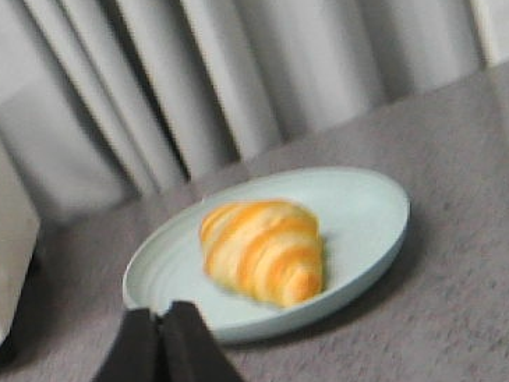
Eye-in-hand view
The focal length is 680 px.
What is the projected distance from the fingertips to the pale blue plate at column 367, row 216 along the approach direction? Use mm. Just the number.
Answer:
338
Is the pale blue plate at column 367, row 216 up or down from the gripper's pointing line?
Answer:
down
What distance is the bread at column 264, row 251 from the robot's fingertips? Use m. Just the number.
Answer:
0.317
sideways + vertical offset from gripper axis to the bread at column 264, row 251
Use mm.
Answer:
67 to the right and 127 down
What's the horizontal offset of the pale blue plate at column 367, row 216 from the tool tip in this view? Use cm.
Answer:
14.8 to the right
